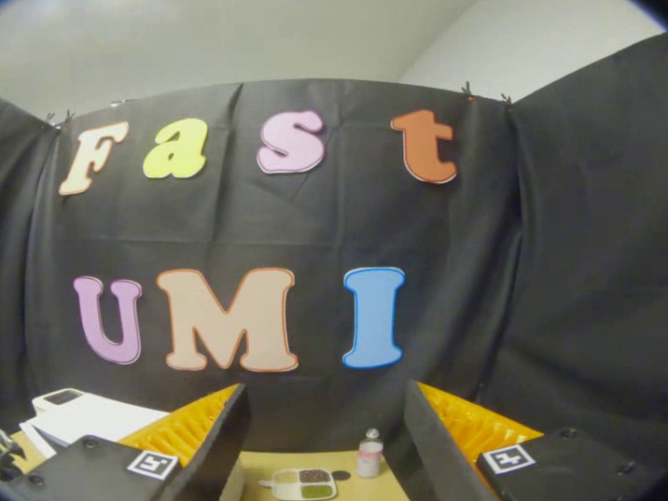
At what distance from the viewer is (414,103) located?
31.88 inches

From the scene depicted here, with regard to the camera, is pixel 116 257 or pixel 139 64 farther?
pixel 139 64

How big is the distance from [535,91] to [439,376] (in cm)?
108.0

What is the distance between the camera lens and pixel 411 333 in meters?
0.752

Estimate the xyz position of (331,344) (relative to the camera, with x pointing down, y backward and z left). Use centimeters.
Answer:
(27.1, -72.1, 0.5)

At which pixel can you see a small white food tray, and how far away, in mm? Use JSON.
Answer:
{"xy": [305, 483], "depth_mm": 523}

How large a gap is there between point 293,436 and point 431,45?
8.224 ft

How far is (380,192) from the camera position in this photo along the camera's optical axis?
76.0cm

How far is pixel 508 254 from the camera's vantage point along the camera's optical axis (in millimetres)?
771

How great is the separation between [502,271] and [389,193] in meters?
0.419

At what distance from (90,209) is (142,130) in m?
0.326

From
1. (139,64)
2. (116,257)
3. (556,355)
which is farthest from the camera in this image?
(139,64)

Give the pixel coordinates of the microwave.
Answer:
(90, 413)

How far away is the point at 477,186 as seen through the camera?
0.790m

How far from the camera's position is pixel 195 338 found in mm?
682

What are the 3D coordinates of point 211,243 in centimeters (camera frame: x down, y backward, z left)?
(-2.1, -71.2, 31.1)

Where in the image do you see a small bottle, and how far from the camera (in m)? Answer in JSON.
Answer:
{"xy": [370, 453], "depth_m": 0.565}

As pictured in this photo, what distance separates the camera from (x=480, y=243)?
759 mm

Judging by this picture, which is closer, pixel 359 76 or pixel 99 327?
pixel 99 327

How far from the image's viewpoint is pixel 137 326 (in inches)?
26.37
